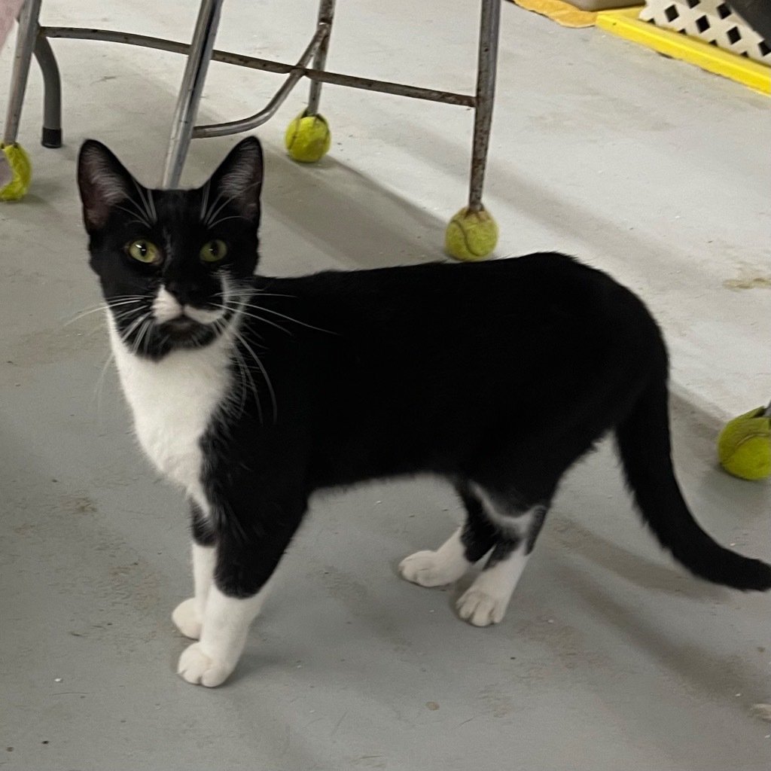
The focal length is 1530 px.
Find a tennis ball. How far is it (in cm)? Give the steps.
Location: (471, 234)
Opposite edges: (447, 251), (494, 220)
Apparent size = √((494 − 447)² + (251 − 220)²) = 56 px
Real size ≈ 6.5 cm
Depth = focal length × real size ÷ apparent size = 1530 × 6.5 ÷ 56 = 177.6 cm
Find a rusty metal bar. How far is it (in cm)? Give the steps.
Location: (260, 64)
Opposite edges: (44, 27), (473, 101)
Apparent size = √((473 − 44)² + (101 − 27)²) = 435 px
Real size ≈ 48.5 cm
Depth = focal length × real size ÷ apparent size = 1530 × 48.5 ÷ 435 = 170.6 cm
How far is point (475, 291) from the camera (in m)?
1.22
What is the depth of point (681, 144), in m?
2.22
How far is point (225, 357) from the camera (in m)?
1.16
